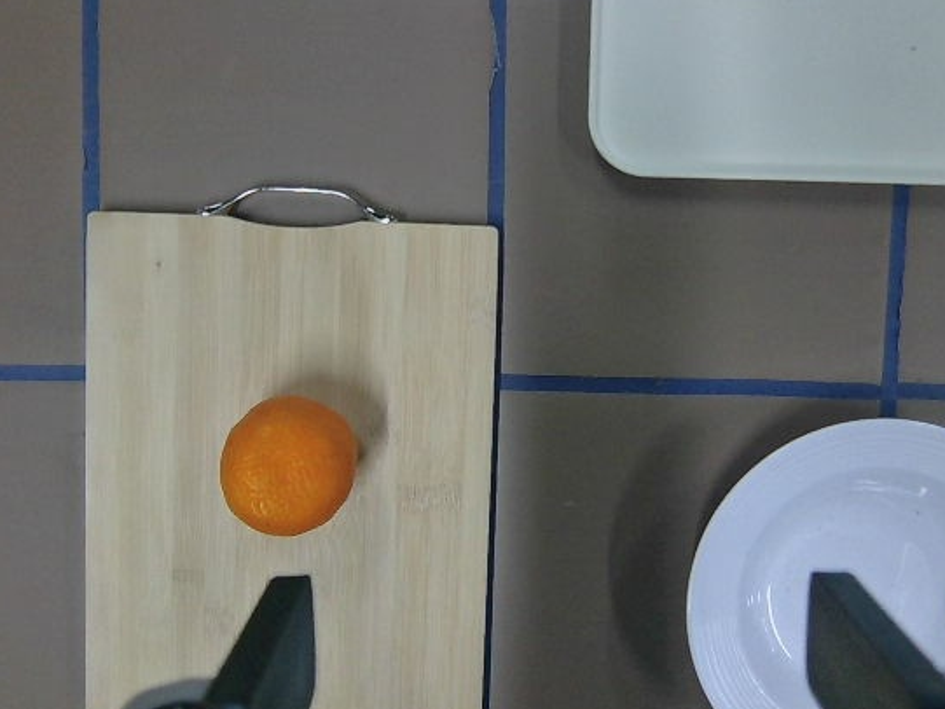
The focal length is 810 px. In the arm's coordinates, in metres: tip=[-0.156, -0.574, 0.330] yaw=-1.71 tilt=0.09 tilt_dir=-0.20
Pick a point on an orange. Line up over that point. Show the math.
Orange: at (289, 454)
Where the gripper would land: (513, 387)
Error right in the image: about -0.118 m
Error up in the image: about -0.023 m
Image right, in the arm's axes = (cos(yaw), sin(yaw)) = (cos(-1.71), sin(-1.71)) = (-0.139, -0.990)
Image up, in the arm's axes = (-sin(yaw), cos(yaw)) = (0.990, -0.139)
Move = error right * image right + error up * image up = -0.118 * (-0.139, -0.990) + (-0.023) * (0.990, -0.139) = (-0.006, 0.120) m
Goal = tip + move = (-0.156, -0.574) + (-0.006, 0.120) = (-0.162, -0.454) m
Distance to move = sqrt((-0.006)^2 + 0.120^2) = 0.120 m
Already lined up (within 0.02 m)? 0.120 >= 0.02, so no
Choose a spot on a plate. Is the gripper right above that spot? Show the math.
Plate: at (902, 503)
Where the gripper would land: (513, 387)
Error right in the image: about 0.230 m
Error up in the image: about -0.074 m
Image right, in the arm's axes = (cos(yaw), sin(yaw)) = (cos(-1.71), sin(-1.71)) = (-0.139, -0.990)
Image up, in the arm's axes = (-sin(yaw), cos(yaw)) = (0.990, -0.139)
Move = error right * image right + error up * image up = 0.230 * (-0.139, -0.990) + (-0.074) * (0.990, -0.139) = (-0.105, -0.217) m
Goal = tip + move = (-0.156, -0.574) + (-0.105, -0.217) = (-0.261, -0.791) m
Distance to move = sqrt((-0.105)^2 + (-0.217)^2) = 0.241 m
Lined up (within 0.02 m)? 0.241 >= 0.02, so no
